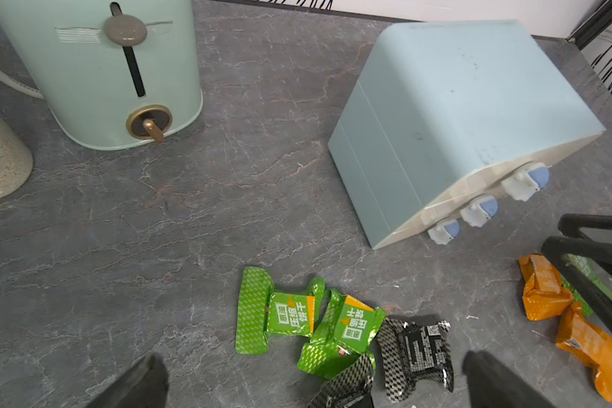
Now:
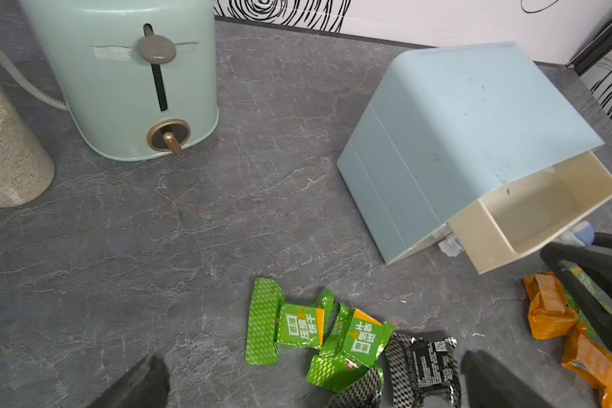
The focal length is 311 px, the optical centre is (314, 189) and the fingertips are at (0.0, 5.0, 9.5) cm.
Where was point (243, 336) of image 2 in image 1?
[233, 326]
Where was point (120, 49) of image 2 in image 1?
[87, 31]
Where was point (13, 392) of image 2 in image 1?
out of view
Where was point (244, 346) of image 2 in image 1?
[234, 336]
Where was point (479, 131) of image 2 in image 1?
[469, 110]
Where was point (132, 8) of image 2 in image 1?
out of view
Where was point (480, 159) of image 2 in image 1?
[464, 139]
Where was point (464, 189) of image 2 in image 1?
[446, 170]
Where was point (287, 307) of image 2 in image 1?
[276, 296]
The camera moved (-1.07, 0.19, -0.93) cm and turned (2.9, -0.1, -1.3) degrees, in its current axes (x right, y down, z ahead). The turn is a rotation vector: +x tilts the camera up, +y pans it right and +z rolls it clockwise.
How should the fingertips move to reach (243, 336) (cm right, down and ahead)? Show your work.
Match in image 1: (233, 326)
Lens distortion: small
With the camera's turn undone = (233, 326) rotated by (-2.9, 0.1, 1.3) degrees = (228, 343)
Parallax in x = 228 - 243 = -15 px
Pixels from centre = 228 - 314 = -86 px
Depth = (focal length * move right - pixels from centre * move ahead) / parallax = (311 * (-1.07) - (-86) * (-0.93)) / (-15) = (-332.77 - 79.98) / (-15) = -412.75 / (-15) = 27.5 cm
Right of the camera ~ -6.3 cm
Down from the camera ~ 12.2 cm
Offset = (right, down, depth) - fingertips = (-6.3, 12.2, 27.5) - (0.0, 5.0, 9.5) = (-6.3, 7.2, 18.0) cm
Would closing now pinch that exact spot? no
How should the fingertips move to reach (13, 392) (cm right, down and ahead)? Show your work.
Match in image 1: out of view, so can't triangulate
Depth ~ 22.2 cm
Right of the camera ~ -21.6 cm
Down from the camera ~ 13.6 cm
Offset = (right, down, depth) - fingertips = (-21.6, 13.6, 22.2) - (0.0, 5.0, 9.5) = (-21.6, 8.6, 12.7) cm
Would closing now pinch that exact spot? no
